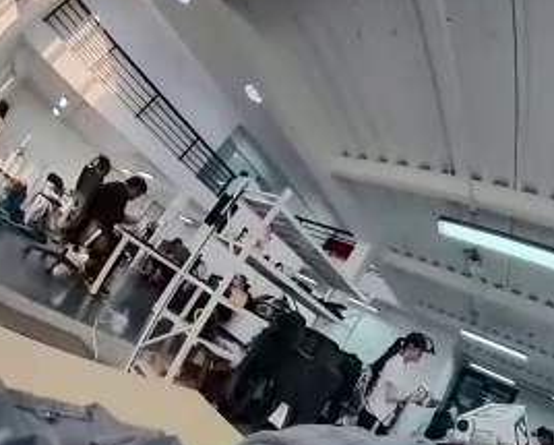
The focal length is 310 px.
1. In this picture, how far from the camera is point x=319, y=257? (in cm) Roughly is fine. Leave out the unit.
310
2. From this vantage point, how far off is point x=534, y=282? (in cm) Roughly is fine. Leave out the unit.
269
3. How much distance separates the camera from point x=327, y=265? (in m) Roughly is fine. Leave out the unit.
3.17
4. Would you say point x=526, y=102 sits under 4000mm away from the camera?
Yep.
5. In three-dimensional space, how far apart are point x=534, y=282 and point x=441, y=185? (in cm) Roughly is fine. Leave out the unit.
180
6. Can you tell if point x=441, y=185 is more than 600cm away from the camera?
Nope.
